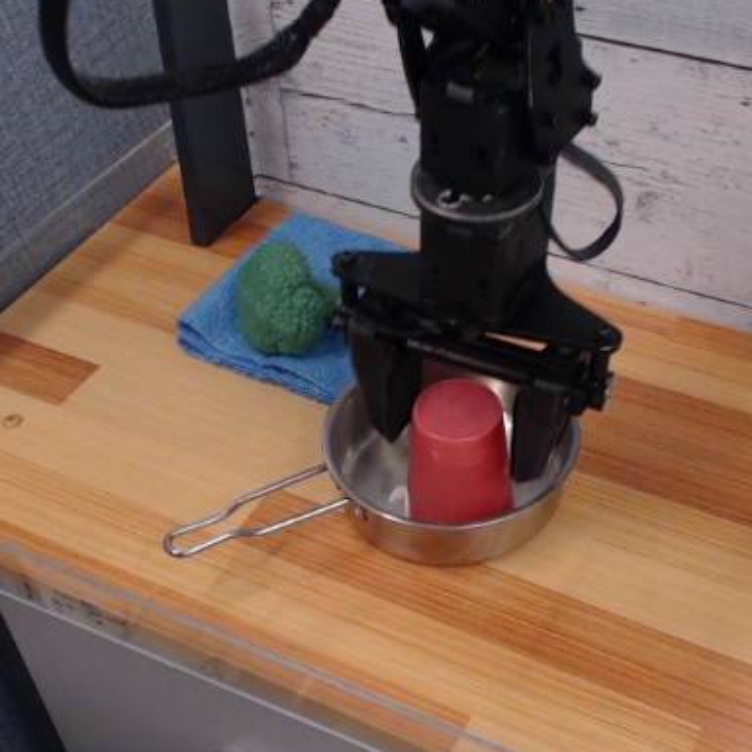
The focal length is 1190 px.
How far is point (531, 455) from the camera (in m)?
0.408
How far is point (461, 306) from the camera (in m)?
0.379
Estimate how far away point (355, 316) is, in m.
0.405
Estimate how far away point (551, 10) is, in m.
0.306
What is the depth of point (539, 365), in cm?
39.4
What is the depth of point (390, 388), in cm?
41.9
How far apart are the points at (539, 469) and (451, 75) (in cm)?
14.0
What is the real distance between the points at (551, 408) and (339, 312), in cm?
8.3
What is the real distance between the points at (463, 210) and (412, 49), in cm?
4.7
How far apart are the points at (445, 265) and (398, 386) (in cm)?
6.7
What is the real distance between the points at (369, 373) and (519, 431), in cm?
5.7
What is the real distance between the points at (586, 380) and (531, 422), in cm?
2.3
